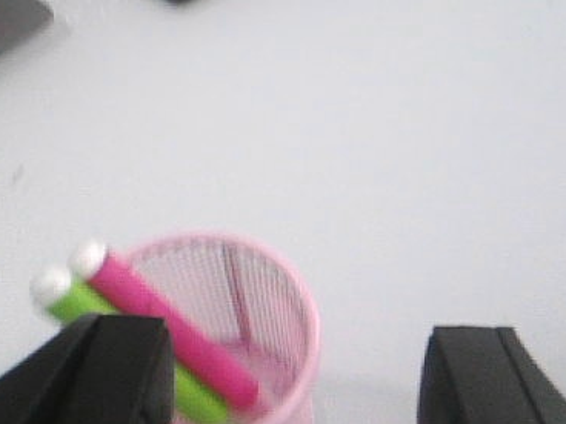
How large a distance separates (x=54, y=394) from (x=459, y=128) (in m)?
0.361

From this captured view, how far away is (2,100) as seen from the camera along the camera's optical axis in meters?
0.455

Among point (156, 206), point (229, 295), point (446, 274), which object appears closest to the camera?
point (229, 295)

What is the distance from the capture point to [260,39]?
47.4cm

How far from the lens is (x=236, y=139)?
429 millimetres

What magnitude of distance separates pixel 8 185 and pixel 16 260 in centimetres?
5.0

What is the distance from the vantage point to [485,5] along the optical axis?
0.481 meters

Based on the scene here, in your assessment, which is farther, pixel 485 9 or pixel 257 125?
pixel 485 9

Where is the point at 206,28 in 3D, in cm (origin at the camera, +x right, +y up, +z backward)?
(-4.8, 11.7, -48.2)

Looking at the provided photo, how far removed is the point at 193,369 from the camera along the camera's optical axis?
0.943ft

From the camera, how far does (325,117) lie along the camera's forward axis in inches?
17.17

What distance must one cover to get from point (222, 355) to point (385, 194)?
0.490 feet

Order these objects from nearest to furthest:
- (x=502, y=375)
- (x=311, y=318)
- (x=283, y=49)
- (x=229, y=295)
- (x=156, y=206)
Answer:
(x=502, y=375) → (x=311, y=318) → (x=229, y=295) → (x=156, y=206) → (x=283, y=49)

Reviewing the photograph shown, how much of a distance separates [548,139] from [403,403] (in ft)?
0.577

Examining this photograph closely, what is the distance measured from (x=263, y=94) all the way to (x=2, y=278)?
177 millimetres

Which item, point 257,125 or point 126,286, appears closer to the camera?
point 126,286

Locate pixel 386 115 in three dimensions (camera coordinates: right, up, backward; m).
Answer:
(0.060, 0.055, -0.434)

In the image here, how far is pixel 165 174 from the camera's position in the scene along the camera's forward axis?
0.418 m

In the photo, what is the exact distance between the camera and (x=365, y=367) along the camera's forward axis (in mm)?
351

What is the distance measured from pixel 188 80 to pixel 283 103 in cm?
6.1

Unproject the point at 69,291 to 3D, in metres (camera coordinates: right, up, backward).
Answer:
(-0.071, -0.026, -0.257)

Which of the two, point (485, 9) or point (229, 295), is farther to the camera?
point (485, 9)

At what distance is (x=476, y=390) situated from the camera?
9.9 cm
